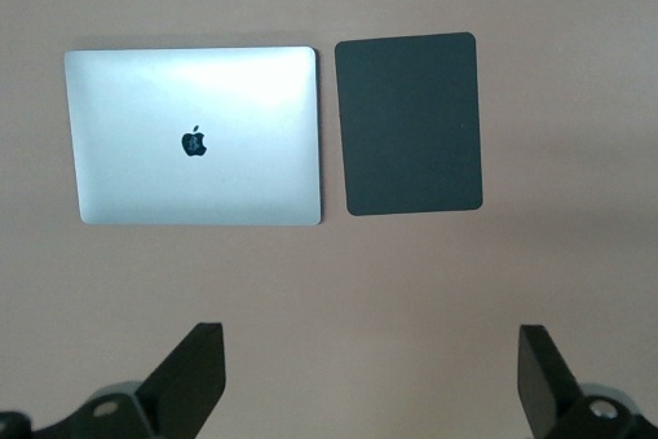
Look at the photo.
How long is the silver laptop located at (x=193, y=136) in reality?
A: 7 in B: 12 in
B
Quick check: width of the silver laptop located at (x=193, y=136)?
A: 14 in B: 36 in C: 8 in D: 22 in
C
